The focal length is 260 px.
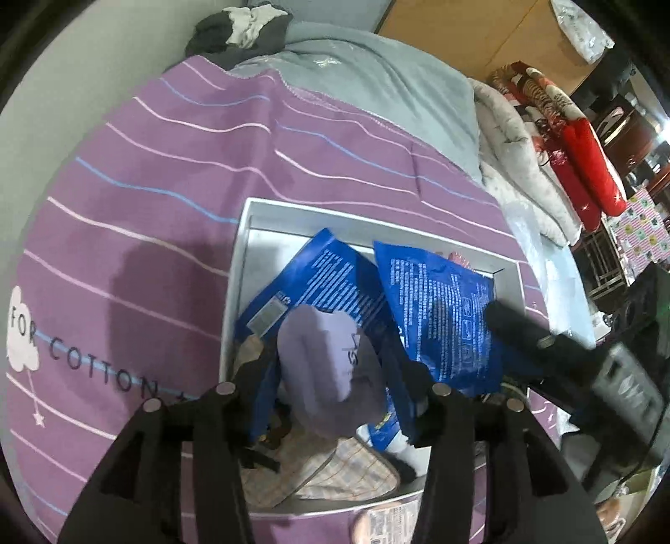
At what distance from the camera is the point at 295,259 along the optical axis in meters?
0.178

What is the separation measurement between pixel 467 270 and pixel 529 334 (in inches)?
3.63

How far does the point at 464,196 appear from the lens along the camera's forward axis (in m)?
0.314

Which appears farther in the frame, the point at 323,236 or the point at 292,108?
the point at 292,108

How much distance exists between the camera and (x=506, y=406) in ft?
0.202

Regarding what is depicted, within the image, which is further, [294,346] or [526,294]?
[526,294]

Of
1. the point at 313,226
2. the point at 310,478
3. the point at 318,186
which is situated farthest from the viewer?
the point at 318,186

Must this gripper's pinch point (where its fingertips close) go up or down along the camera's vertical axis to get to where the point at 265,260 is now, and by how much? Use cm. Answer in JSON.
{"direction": "up", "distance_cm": 4.6}

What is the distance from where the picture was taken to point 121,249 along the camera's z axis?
12.5cm

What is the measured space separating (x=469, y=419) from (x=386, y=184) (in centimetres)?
24.2

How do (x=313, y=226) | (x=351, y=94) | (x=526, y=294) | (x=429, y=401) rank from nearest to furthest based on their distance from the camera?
(x=429, y=401), (x=313, y=226), (x=526, y=294), (x=351, y=94)

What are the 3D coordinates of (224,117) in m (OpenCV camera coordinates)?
(-0.103, -0.151, 0.196)

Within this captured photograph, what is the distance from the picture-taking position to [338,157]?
0.798 feet

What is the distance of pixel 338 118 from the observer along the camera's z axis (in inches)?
10.38

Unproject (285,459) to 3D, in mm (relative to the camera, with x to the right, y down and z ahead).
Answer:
(-24, 94, 106)

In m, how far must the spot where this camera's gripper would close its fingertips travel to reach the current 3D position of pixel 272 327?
0.048

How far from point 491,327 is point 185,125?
0.930 feet

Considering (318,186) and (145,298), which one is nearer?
(145,298)

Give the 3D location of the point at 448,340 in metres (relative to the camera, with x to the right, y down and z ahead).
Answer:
(0.075, 0.042, 0.151)

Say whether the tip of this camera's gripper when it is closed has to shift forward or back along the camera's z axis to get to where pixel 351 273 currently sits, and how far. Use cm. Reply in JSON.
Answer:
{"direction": "forward", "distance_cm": 4.2}

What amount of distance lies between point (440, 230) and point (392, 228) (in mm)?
112

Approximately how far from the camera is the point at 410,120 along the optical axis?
1.324 ft

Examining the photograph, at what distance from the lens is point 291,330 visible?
0.364ft

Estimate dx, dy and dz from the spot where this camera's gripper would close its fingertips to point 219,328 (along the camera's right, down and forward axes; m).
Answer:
(-0.072, -0.001, 0.022)

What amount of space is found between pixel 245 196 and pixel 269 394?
14.1cm

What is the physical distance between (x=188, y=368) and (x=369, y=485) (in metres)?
0.131

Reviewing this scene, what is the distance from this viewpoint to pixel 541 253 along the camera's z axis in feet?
1.152
